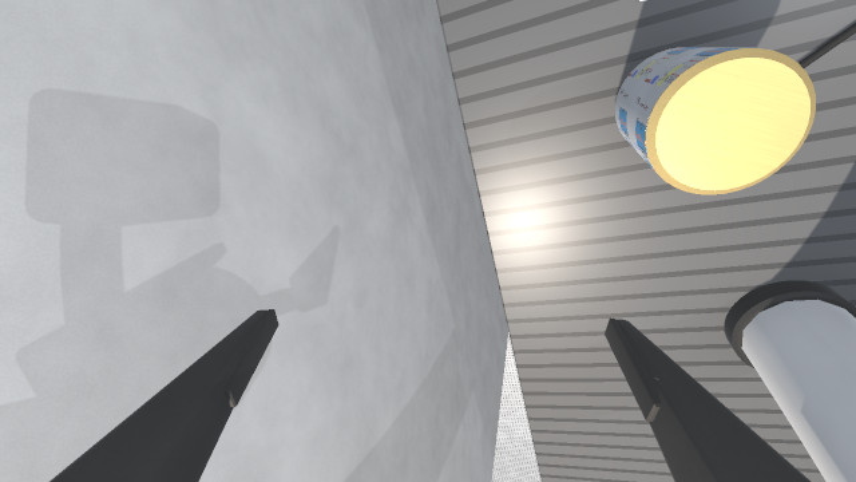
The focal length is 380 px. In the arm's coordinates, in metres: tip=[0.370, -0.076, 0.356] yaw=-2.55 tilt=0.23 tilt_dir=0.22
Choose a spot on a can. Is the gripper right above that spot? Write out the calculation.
Can: at (716, 115)
Going straight down, the gripper lands at: (510, 128)
Error right in the picture: about 0.107 m
Error up in the picture: about 0.032 m
Picture right, in the arm's axes = (cos(yaw), sin(yaw)) = (cos(-2.55), sin(-2.55)) = (-0.830, -0.558)
Picture up, in the arm's axes = (-sin(yaw), cos(yaw)) = (0.558, -0.830)
Move = error right * picture right + error up * picture up = 0.107 * (-0.830, -0.558) + 0.032 * (0.558, -0.830) = (-0.071, -0.086) m
New position = tip + move = (0.370, -0.076) + (-0.071, -0.086) = (0.299, -0.162) m
Distance to move = sqrt((-0.071)^2 + (-0.086)^2) = 0.112 m
Lined up (within 0.02 m)? 0.112 >= 0.02, so no
